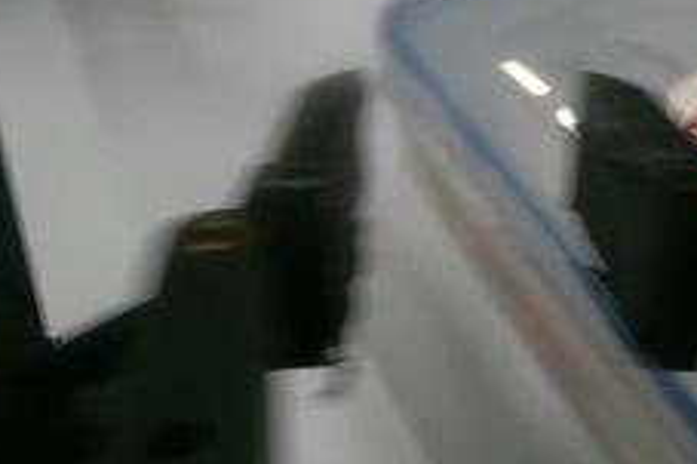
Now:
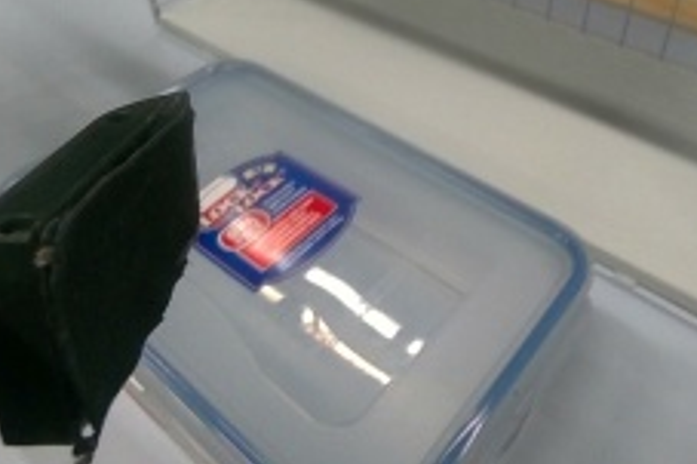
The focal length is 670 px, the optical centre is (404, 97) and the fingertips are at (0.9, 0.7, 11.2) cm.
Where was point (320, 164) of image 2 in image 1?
out of view
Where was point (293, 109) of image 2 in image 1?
out of view
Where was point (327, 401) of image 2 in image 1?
out of view
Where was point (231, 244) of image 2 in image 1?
out of view
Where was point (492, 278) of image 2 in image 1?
out of view
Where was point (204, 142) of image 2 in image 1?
[668, 7]
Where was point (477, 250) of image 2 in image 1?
out of view
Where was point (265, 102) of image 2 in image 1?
out of view
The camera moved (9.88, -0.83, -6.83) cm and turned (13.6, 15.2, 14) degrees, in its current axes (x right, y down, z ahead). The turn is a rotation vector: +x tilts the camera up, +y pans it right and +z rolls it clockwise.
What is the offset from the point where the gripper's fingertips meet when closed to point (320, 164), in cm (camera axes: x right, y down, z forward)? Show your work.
Same point in image 1: out of view, so can't triangulate
Depth ≈ 25.1 cm
Right of the camera = (x - centre x) × depth / focal length = (320 - 404) × 25.1 / 670 = -3.1 cm
Down from the camera = (y - centre y) × depth / focal length = (164 - 97) × 25.1 / 670 = 2.5 cm
Offset = (right, down, depth) - fingertips = (-3.1, 2.5, 25.1) - (0.9, 0.7, 11.2) = (-4.0, 1.8, 13.9) cm
Between the fingers? no
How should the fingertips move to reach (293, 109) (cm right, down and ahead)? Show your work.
Same point in image 1: out of view, so can't triangulate
Depth ≈ 27.9 cm
Right of the camera = (x - centre x) × depth / focal length = (293 - 404) × 27.9 / 670 = -4.6 cm
Down from the camera = (y - centre y) × depth / focal length = (109 - 97) × 27.9 / 670 = 0.5 cm
Offset = (right, down, depth) - fingertips = (-4.6, 0.5, 27.9) - (0.9, 0.7, 11.2) = (-5.5, -0.2, 16.7) cm
Between the fingers? no
